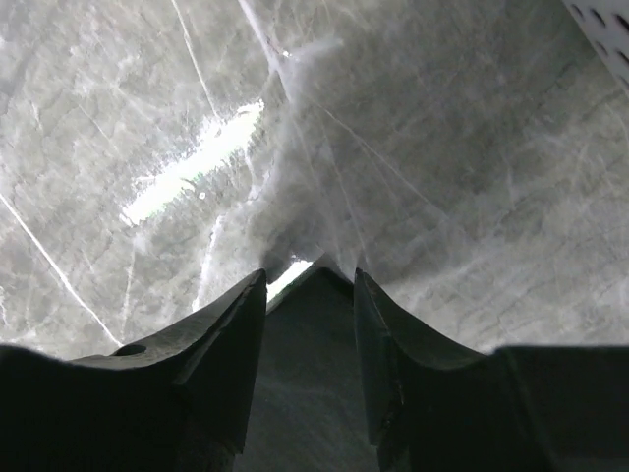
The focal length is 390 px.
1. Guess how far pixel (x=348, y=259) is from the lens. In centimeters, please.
Pixel (x=348, y=259) sits about 14.8 cm away.
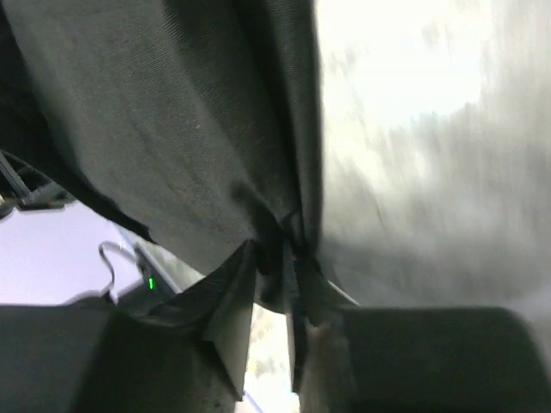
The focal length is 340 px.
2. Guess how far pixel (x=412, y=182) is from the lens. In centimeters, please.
Pixel (x=412, y=182) sits about 8.5 cm away.
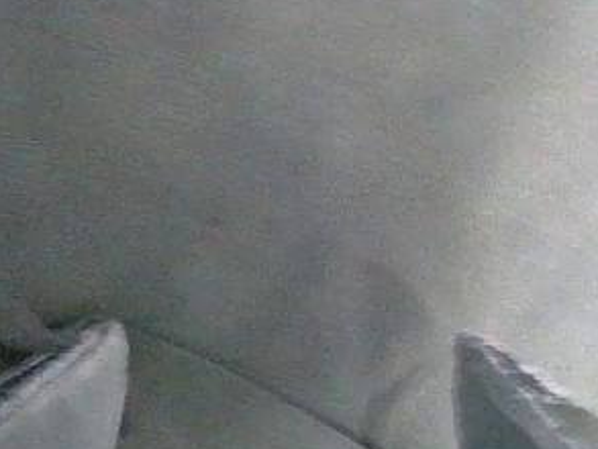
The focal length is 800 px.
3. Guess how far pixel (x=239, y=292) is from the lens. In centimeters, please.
Pixel (x=239, y=292) sits about 17.0 cm away.
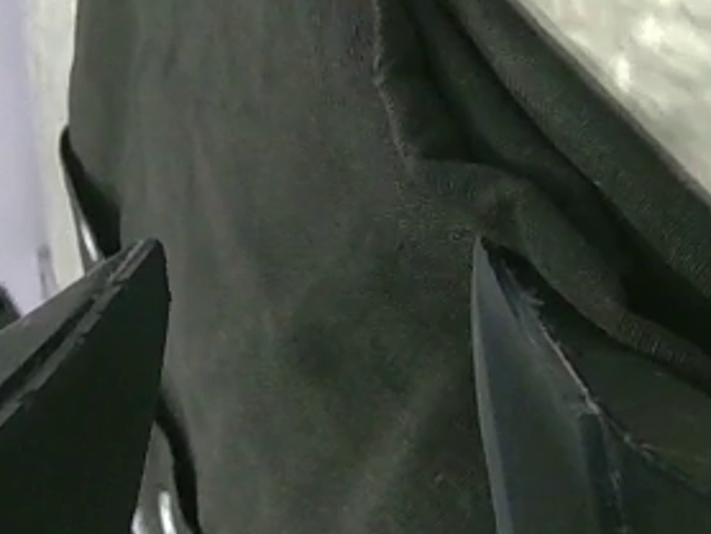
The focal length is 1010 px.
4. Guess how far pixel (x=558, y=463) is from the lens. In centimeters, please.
Pixel (x=558, y=463) sits about 9.0 cm away.
